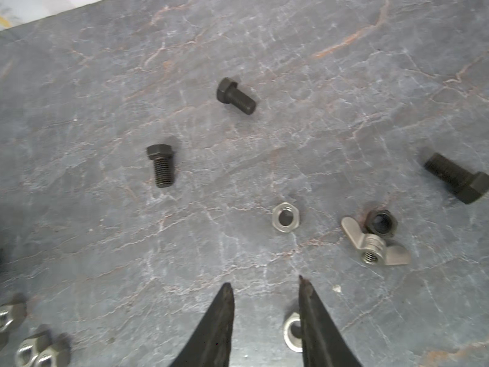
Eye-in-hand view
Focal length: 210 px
**Question:** To shift a zoomed-in viewing window from the black screw at 229,94 over to the black nut at 380,220, would the window move right or left?
A: right
B: left
**Answer:** A

**Question:** To push the black screw at 229,94 away from the black nut at 380,220, should I put my hand on the left or right side of the black screw at 229,94, as seen from the camera?
A: right
B: left
**Answer:** A

**Question:** If pixel rows were numbered from the bottom of the photo upward, which of the black screw at 229,94 or the black nut at 380,220 would sit on a lower-numbered row?
A: the black screw
B: the black nut
**Answer:** B

